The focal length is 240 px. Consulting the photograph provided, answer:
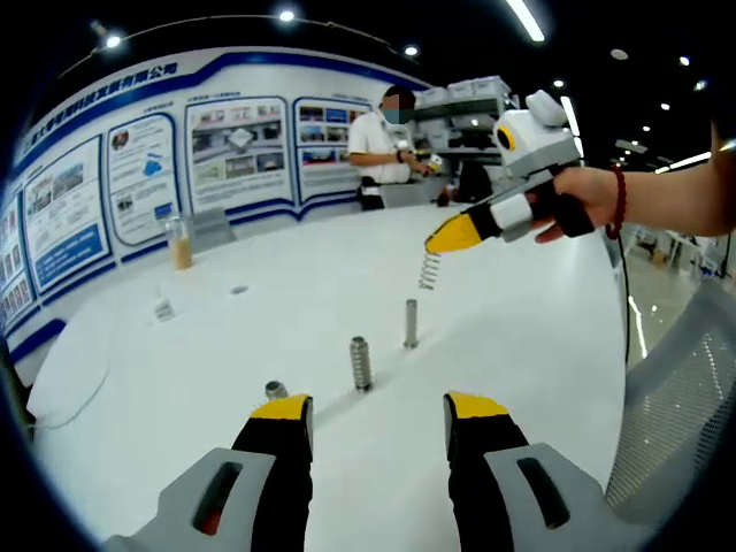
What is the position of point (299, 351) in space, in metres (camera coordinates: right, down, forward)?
(-0.088, 0.082, 0.272)

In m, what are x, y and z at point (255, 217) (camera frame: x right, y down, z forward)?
(-1.057, -0.573, 1.961)

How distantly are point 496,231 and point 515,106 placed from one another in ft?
9.015

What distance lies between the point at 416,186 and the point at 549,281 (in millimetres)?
1382

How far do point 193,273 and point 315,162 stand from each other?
6.416 feet

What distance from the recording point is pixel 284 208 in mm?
2118

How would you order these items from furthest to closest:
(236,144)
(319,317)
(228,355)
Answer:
(236,144) > (319,317) > (228,355)

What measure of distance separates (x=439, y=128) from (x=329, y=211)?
167.8 centimetres

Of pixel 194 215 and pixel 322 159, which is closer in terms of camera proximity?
pixel 194 215

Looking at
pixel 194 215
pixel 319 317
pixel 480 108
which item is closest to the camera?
pixel 319 317

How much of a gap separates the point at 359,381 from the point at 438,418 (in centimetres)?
7.8

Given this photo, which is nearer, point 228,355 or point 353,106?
point 228,355

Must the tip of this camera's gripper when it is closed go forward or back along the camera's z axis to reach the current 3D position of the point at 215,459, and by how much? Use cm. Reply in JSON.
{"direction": "back", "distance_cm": 6.6}

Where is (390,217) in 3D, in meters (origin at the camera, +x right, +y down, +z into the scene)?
(0.076, -0.289, 1.078)

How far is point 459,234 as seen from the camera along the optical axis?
0.639 ft

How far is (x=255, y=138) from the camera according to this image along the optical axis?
169.1 cm

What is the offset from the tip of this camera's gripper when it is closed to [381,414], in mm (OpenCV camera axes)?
(3, 56, 72)

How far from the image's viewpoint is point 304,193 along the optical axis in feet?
7.201

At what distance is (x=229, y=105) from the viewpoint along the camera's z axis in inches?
55.16

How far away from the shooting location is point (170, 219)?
56.1cm

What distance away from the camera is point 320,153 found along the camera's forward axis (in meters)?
2.158

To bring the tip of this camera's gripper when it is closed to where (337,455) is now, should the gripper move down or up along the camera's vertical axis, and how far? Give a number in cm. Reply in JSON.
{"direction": "down", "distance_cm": 7.4}

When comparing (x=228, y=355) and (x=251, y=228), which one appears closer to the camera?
(x=228, y=355)

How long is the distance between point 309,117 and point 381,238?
2.007 m

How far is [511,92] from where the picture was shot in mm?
1698

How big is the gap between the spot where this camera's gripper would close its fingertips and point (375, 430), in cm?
8.4

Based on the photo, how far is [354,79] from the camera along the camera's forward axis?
2.047 meters
